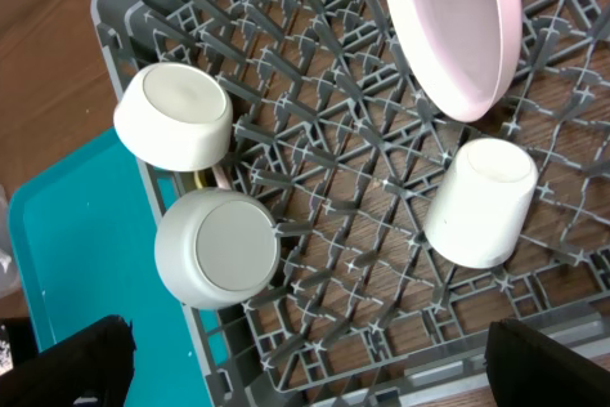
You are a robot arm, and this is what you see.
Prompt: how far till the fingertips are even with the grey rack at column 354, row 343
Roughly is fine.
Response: Roughly 9 inches

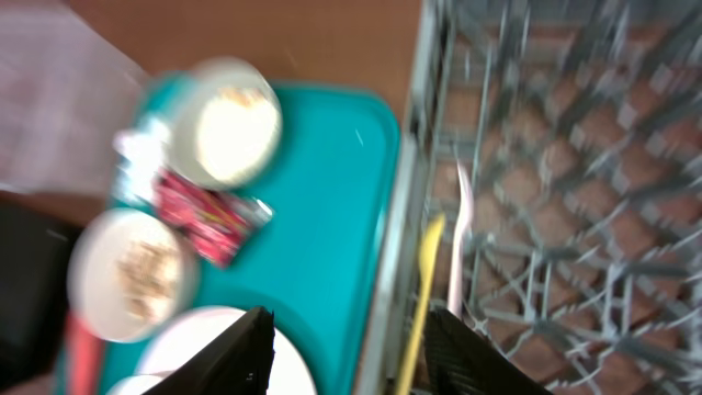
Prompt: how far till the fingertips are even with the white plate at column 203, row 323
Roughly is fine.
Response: Roughly 7 inches

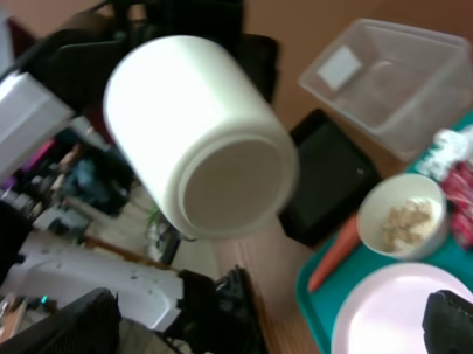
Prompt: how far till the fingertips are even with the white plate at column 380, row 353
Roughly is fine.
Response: Roughly 10 inches

